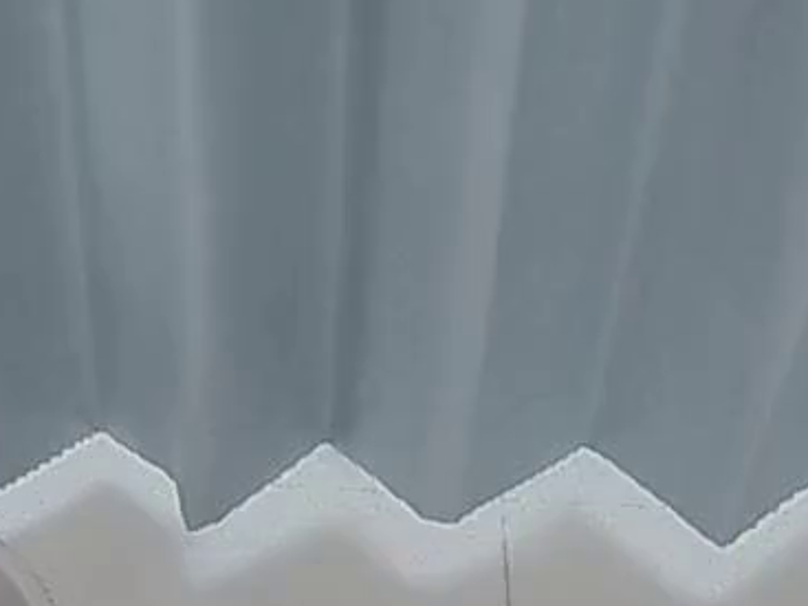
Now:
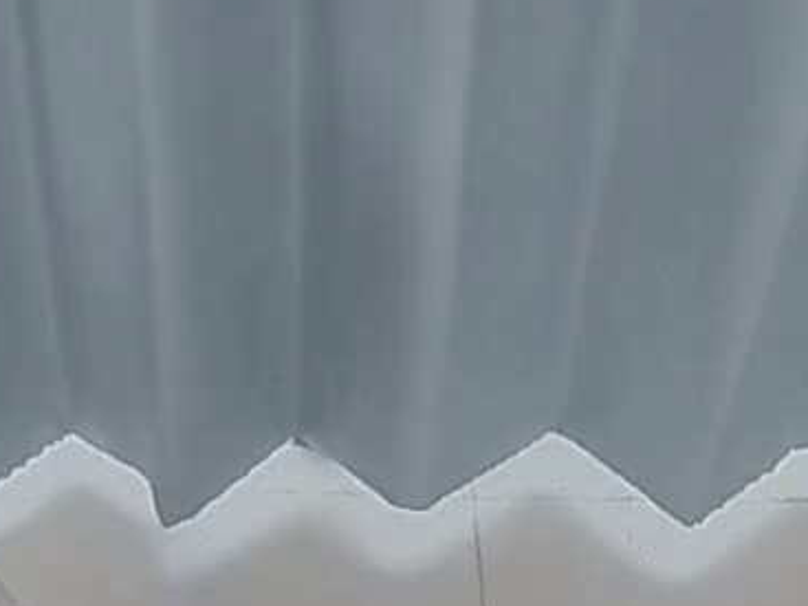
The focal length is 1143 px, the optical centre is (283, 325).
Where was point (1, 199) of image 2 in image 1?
[40, 189]
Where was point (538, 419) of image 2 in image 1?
[572, 433]
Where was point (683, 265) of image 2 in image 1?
[720, 276]
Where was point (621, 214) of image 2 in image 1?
[660, 223]
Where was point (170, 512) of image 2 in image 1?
[197, 514]
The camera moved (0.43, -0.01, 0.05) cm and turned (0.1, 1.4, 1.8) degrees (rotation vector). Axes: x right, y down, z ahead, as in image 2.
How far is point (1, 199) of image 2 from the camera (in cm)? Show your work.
In image 1: (40, 189)
Lens distortion: small
Without the rotation = (40, 189) rotated by (-0.1, -1.4, -1.8) degrees = (7, 198)
Parallax in x = 7 − 1 = 6 px, too small to triangulate
Estimated depth ≈ 76.1 cm
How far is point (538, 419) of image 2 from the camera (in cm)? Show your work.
In image 1: (572, 433)
Lens distortion: small
Without the rotation = (572, 433) rotated by (-0.1, -1.4, -1.8) degrees = (546, 426)
Parallax in x = 546 − 538 = 8 px, too small to triangulate
Estimated depth ≈ 84.0 cm
